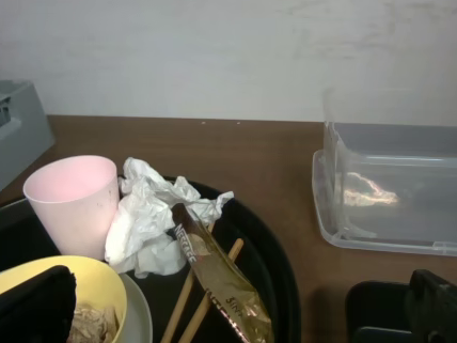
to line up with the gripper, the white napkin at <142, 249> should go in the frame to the right.
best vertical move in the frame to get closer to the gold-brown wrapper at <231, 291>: down
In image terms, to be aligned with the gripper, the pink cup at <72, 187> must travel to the right.
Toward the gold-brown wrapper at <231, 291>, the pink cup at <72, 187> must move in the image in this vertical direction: down.
